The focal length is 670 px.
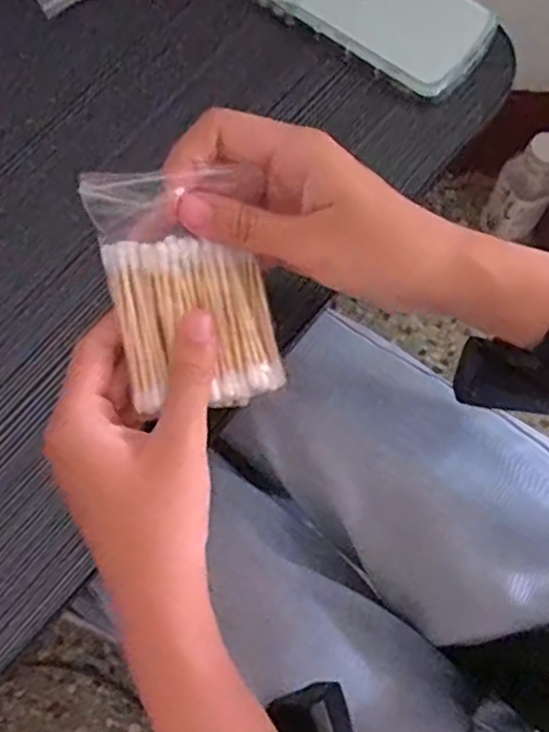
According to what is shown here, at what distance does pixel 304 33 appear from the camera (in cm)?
40.9

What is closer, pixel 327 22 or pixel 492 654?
pixel 492 654

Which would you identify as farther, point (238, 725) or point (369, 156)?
point (369, 156)

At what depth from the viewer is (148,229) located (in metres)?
0.283

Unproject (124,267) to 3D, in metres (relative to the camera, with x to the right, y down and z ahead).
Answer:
(-0.061, -0.040, 0.283)

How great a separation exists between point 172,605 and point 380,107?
30.2 centimetres

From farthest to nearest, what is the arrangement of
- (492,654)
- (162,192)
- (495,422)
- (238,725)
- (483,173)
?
(483,173) > (495,422) > (492,654) > (162,192) > (238,725)

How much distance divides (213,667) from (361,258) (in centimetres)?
17.3

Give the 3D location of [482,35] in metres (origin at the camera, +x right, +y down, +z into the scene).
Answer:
(0.121, -0.191, 0.398)

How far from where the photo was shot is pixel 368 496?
1.201 ft

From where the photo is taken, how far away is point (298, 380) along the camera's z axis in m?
0.370

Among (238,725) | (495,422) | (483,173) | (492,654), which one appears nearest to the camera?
(238,725)

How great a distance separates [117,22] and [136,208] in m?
0.204

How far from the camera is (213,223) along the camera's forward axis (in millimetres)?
282

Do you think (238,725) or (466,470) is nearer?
(238,725)

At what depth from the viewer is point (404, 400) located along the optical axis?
1.212 feet

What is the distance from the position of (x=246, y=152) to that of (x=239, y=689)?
0.214 m

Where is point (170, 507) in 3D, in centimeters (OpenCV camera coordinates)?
(-4.0, 5.5, 26.2)

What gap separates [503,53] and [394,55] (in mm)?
68

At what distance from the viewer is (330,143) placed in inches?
11.15

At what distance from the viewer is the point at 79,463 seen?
0.260 metres

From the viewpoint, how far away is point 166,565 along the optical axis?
25.2 cm

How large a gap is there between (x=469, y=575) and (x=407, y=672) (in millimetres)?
65
